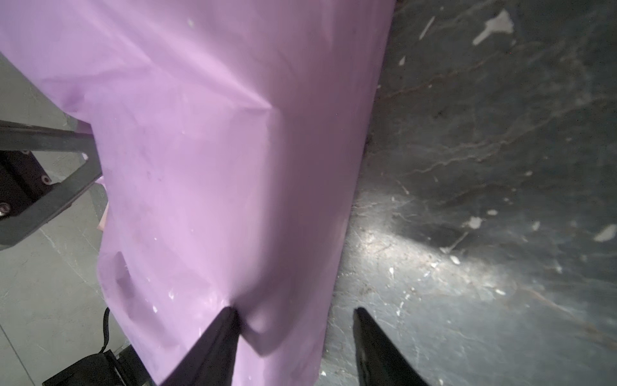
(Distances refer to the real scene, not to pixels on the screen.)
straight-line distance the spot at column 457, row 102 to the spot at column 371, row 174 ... 5 cm
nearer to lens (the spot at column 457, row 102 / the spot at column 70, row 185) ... the spot at column 457, row 102
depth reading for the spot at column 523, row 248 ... 9 cm
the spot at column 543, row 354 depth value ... 10 cm
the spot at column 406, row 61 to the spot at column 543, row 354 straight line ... 14 cm
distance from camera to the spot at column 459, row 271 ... 11 cm
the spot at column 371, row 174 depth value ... 12 cm
